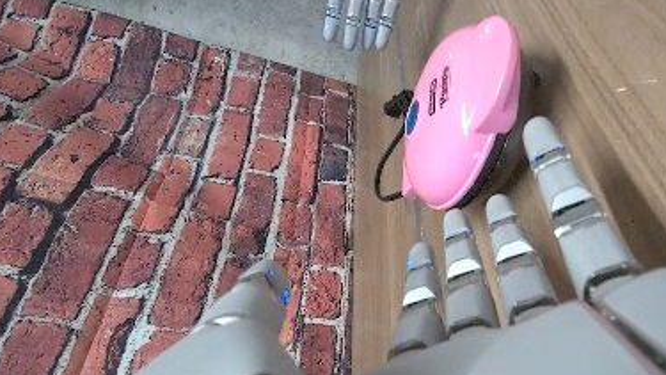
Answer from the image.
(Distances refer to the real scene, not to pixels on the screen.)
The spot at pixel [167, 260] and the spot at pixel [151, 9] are 65.2 cm apart.
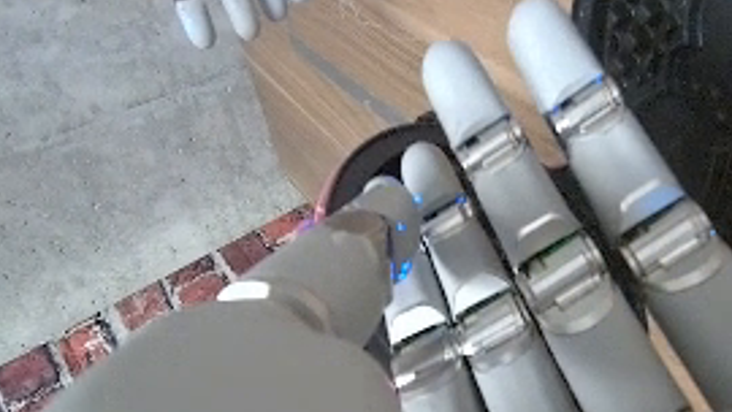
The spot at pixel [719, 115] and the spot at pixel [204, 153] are 82.8 cm apart.
